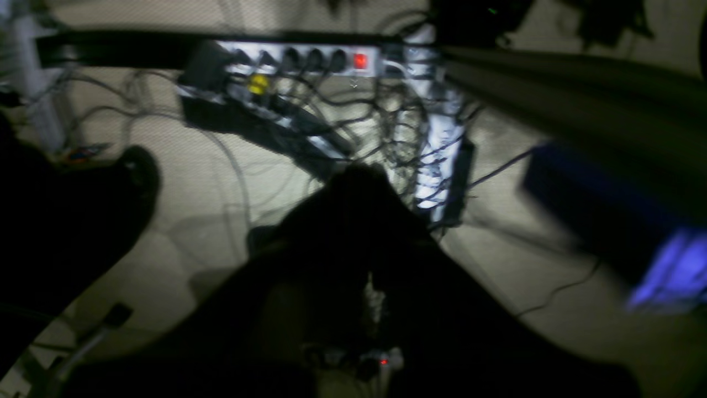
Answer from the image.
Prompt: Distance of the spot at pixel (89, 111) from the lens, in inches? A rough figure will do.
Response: Looks like 15 inches.

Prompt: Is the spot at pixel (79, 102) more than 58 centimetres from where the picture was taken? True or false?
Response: false

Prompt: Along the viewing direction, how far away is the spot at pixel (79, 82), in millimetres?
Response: I'd say 358 millimetres.

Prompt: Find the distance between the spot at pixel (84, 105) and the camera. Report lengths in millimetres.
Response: Maybe 370 millimetres.

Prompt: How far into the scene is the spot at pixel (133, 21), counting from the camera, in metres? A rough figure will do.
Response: I'd say 0.33 metres.

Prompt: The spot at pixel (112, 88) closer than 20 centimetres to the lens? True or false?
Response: false

